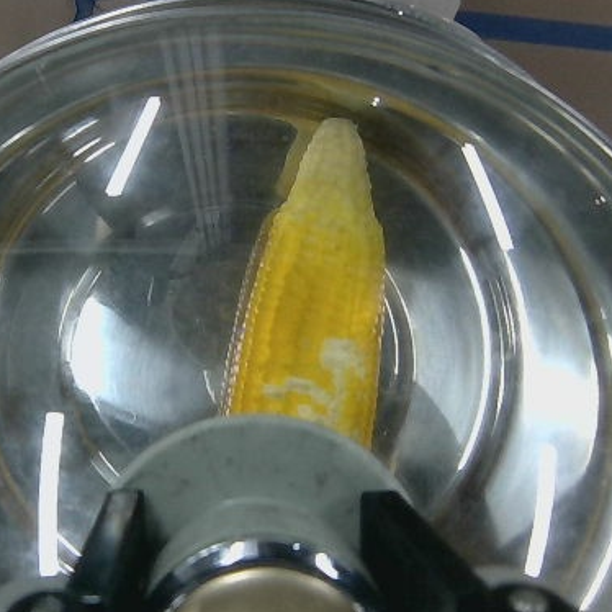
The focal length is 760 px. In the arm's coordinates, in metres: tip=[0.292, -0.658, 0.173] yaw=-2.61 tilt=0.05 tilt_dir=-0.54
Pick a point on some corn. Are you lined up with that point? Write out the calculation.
Corn: at (303, 351)
Where the gripper would land: (252, 527)
Offset right in the image ≈ 0.020 m
Offset up in the image ≈ 0.022 m
Image right, in the arm's axes = (cos(yaw), sin(yaw)) = (cos(-2.61), sin(-2.61)) = (-0.862, -0.507)
Image up, in the arm's axes = (-sin(yaw), cos(yaw)) = (0.507, -0.862)
Move = offset right · image right + offset up · image up = 0.020 · (-0.862, -0.507) + 0.022 · (0.507, -0.862) = (-0.006, -0.029) m
New position = tip + move = (0.292, -0.658) + (-0.006, -0.029) = (0.286, -0.687) m
Distance to move = √((-0.006)² + (-0.029)²) = 0.030 m
Lined up (within 0.02 m)? 0.030 ≥ 0.02, so no
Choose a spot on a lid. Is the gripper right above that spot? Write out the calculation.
Lid: at (5, 318)
Where the gripper would land: (252, 527)
Offset right in the image ≈ -0.083 m
Offset up in the image ≈ 0.029 m
Image right, in the arm's axes = (cos(yaw), sin(yaw)) = (cos(-2.61), sin(-2.61)) = (-0.862, -0.507)
Image up, in the arm's axes = (-sin(yaw), cos(yaw)) = (0.507, -0.862)
Move = offset right · image right + offset up · image up = -0.083 · (-0.862, -0.507) + 0.029 · (0.507, -0.862) = (0.086, 0.017) m
New position = tip + move = (0.292, -0.658) + (0.086, 0.017) = (0.378, -0.641) m
Distance to move = √(0.086² + 0.017²) = 0.088 m
Lined up (within 0.02 m)? 0.088 ≥ 0.02, so no
